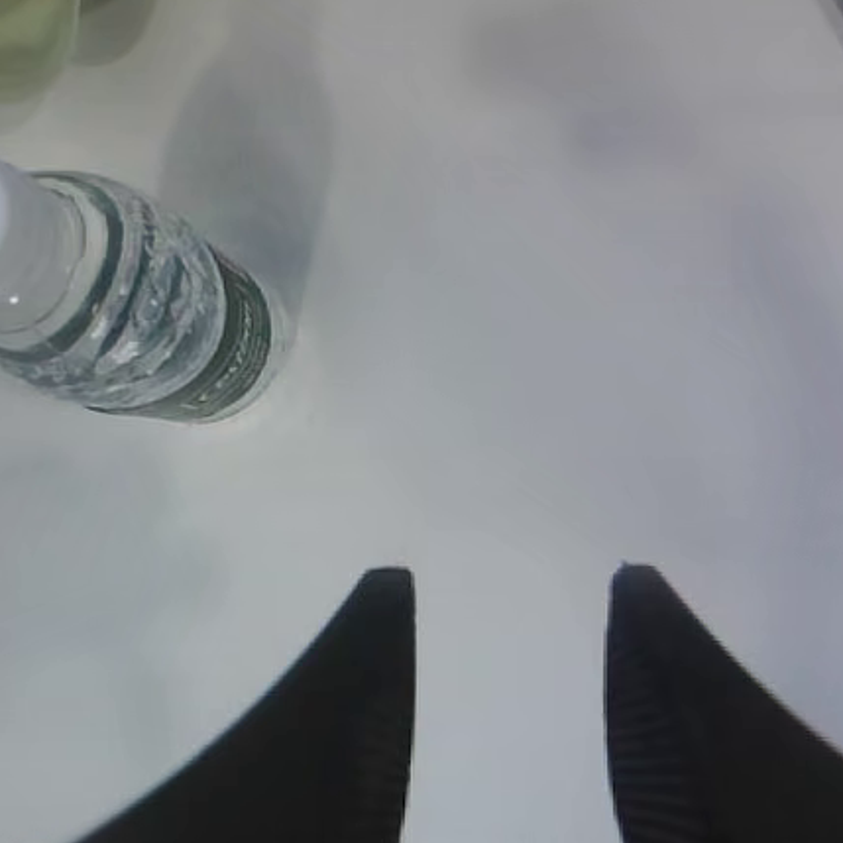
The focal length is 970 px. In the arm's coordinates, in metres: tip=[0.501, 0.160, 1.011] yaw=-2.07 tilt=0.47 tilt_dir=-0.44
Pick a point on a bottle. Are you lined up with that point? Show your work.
Bottle: at (118, 307)
Where the gripper would land: (518, 530)
Offset right in the image ≈ -0.099 m
Offset up in the image ≈ 0.061 m
Image right, in the arm's axes = (cos(yaw), sin(yaw)) = (cos(-2.07), sin(-2.07)) = (-0.479, -0.878)
Image up, in the arm's axes = (-sin(yaw), cos(yaw)) = (0.878, -0.479)
Move = offset right × image right + offset up × image up = -0.099 × (-0.479, -0.878) + 0.061 × (0.878, -0.479) = (0.101, 0.058) m
Target = tip + move = (0.501, 0.160) + (0.101, 0.058) = (0.602, 0.218) m
Distance to move = √(0.101² + 0.058²) = 0.116 m
Lined up (within 0.02 m)? 0.116 ≥ 0.02, so no
